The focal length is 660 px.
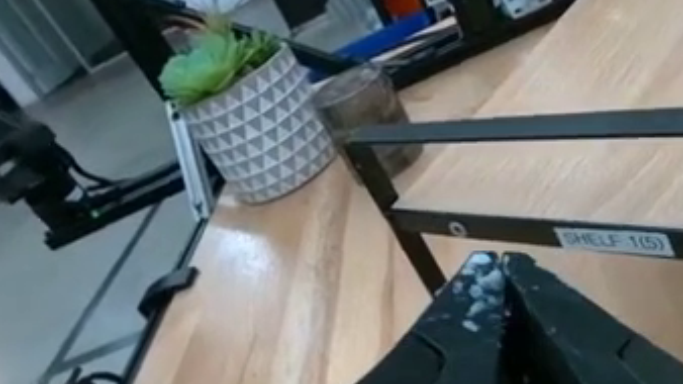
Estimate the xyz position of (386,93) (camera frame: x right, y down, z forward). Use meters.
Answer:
(0.043, -0.090, 0.596)

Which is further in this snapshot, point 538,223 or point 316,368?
point 316,368

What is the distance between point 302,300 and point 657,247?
38.0 centimetres

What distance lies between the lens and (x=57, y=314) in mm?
3252

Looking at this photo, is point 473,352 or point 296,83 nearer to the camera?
point 473,352

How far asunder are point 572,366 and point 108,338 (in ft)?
9.721

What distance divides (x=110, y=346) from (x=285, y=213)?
7.550 feet

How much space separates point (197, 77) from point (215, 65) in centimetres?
2.1

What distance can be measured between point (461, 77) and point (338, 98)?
0.634ft

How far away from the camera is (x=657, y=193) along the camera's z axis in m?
0.180

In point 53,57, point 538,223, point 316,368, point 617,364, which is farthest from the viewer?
point 53,57

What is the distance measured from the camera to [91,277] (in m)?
3.431

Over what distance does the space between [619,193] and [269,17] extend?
19.026ft

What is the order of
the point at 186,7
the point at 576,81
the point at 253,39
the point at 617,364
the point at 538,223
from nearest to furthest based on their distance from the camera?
1. the point at 617,364
2. the point at 538,223
3. the point at 576,81
4. the point at 253,39
5. the point at 186,7

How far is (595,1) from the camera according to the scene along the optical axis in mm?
316

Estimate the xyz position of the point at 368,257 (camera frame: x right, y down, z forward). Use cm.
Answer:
(2.4, 5.2, 52.5)

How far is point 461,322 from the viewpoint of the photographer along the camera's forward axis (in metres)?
0.076

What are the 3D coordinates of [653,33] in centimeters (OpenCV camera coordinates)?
(13.1, -6.7, 25.7)

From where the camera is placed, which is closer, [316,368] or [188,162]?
[316,368]

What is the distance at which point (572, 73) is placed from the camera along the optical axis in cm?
26.3

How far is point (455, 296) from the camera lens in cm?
8.4

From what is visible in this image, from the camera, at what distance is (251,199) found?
72.7cm

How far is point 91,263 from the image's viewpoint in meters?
3.587
